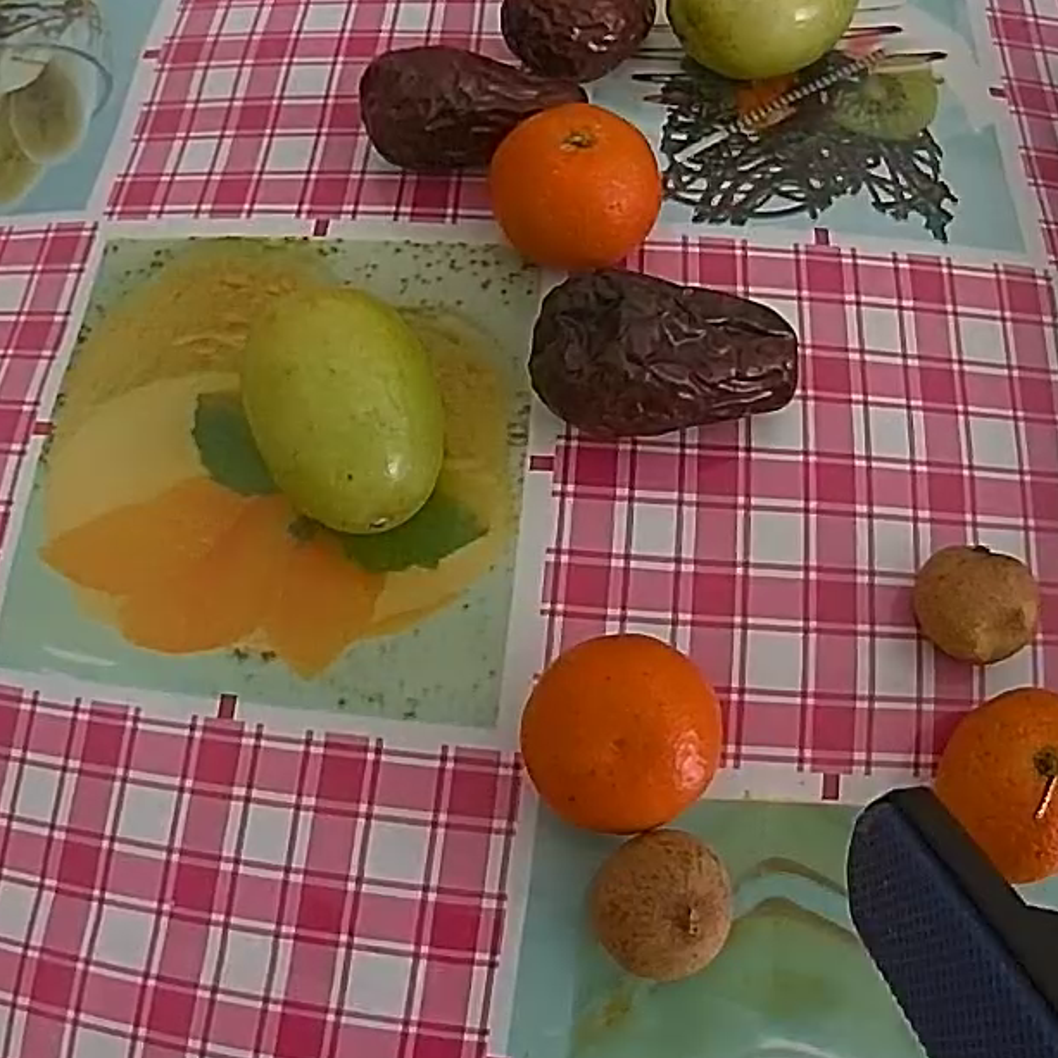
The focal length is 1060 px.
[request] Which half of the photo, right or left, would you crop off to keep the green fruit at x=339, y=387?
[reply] right
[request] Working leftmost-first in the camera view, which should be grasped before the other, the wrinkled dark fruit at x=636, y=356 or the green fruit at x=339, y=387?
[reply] the green fruit
